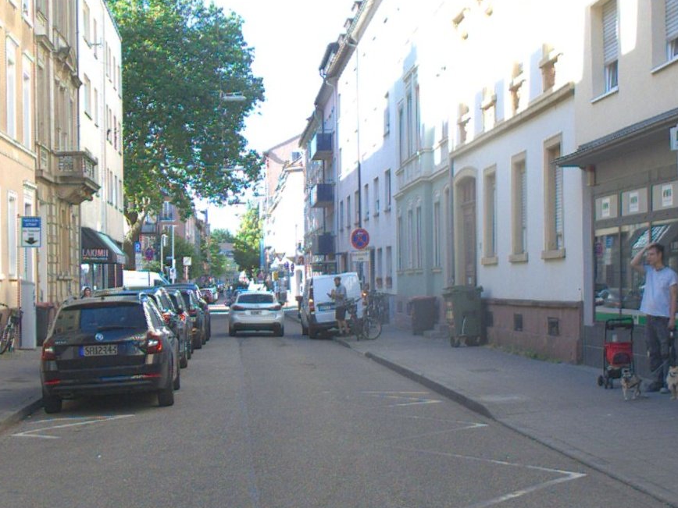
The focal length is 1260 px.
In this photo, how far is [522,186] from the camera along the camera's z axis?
88.2ft

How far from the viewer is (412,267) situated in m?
41.1

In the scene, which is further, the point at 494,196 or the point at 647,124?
the point at 494,196

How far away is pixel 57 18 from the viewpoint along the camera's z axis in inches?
1578

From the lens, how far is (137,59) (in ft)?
257

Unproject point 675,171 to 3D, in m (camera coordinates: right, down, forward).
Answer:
(4.53, -1.06, 17.33)

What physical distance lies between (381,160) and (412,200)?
10.2m

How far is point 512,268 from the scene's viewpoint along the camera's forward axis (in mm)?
27099

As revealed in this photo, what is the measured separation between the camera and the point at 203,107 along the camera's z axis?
79578 mm

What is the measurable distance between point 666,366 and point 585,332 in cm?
539

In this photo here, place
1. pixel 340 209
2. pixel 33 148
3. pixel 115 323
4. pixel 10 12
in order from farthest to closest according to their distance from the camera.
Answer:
pixel 340 209 > pixel 33 148 > pixel 10 12 > pixel 115 323

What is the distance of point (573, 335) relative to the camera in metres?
22.2

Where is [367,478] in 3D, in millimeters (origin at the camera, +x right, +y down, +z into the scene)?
(230, 1757, 10333)

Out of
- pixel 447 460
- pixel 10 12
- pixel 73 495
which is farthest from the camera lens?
pixel 10 12

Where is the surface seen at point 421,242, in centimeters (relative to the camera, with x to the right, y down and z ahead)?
(255, -35, 3927)

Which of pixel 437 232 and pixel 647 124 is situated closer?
pixel 647 124

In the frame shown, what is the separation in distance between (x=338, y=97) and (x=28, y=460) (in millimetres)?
57076

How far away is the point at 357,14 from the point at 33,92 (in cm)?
2598

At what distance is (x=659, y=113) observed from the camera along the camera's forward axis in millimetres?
17696

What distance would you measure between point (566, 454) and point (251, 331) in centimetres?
2909

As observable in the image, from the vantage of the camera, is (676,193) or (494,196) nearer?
(676,193)

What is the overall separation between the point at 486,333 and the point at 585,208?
8.16 metres

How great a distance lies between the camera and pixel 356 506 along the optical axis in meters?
9.11
